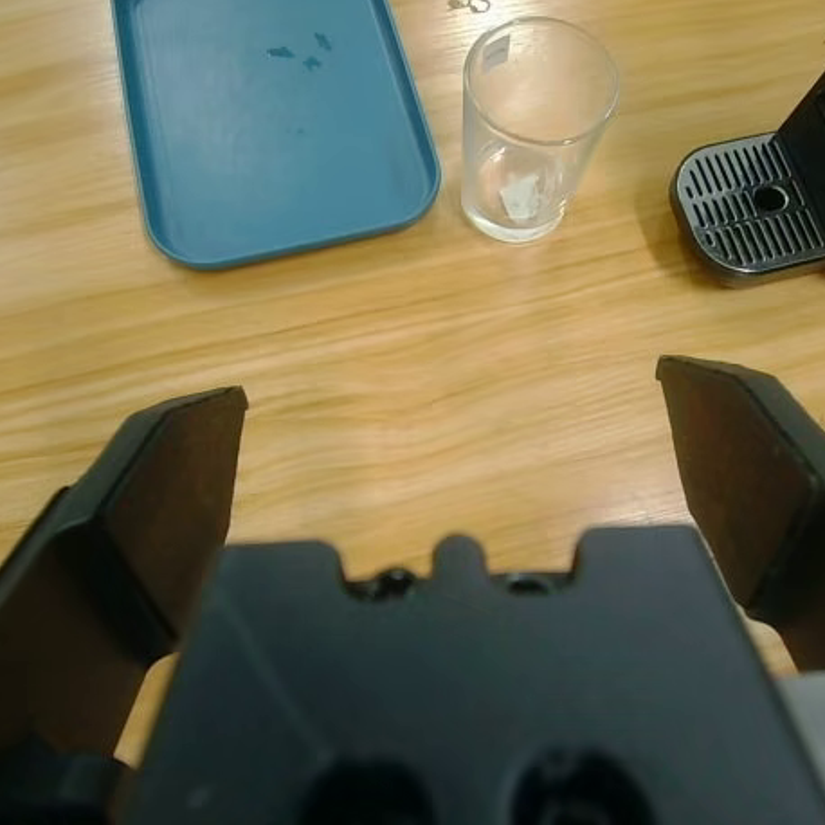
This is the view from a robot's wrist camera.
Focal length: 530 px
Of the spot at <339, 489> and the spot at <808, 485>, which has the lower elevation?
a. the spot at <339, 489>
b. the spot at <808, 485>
a
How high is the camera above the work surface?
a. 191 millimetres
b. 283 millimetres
b
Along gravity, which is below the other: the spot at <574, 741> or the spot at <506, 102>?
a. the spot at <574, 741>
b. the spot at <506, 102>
b
